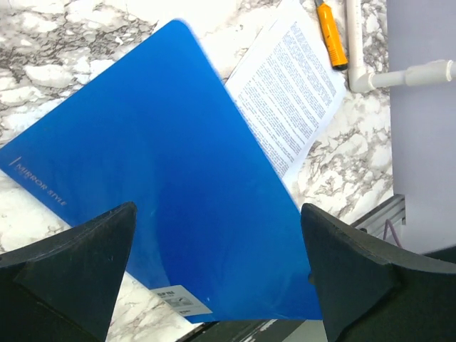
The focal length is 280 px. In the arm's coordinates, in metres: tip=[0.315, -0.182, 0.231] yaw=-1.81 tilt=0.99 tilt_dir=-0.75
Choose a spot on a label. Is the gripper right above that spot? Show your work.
Label: pixel (186, 304)
Going straight down, the gripper lands at: (112, 182)
Gap right in the picture ≈ 0.081 m
Gap up in the picture ≈ -0.160 m
Picture right, in the arm's axes = (cos(yaw), sin(yaw)) = (cos(-1.81), sin(-1.81)) = (-0.237, -0.972)
Picture up, in the arm's axes = (-sin(yaw), cos(yaw)) = (0.972, -0.237)
Move = gap right * picture right + gap up * picture up = 0.081 * (-0.237, -0.972) + (-0.160) * (0.972, -0.237) = (-0.175, -0.041) m
New position = tip + move = (0.315, -0.182) + (-0.175, -0.041) = (0.140, -0.223) m
Distance to move = sqrt((-0.175)^2 + (-0.041)^2) = 0.180 m
Lined up (within 0.02 m)? 0.180 >= 0.02, so no
